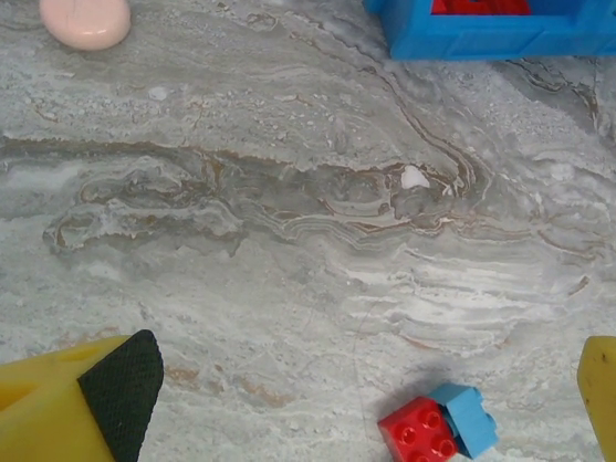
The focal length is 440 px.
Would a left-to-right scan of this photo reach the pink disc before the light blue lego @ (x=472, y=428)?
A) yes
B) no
A) yes
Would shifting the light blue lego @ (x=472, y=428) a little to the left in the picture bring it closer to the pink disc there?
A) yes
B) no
A) yes
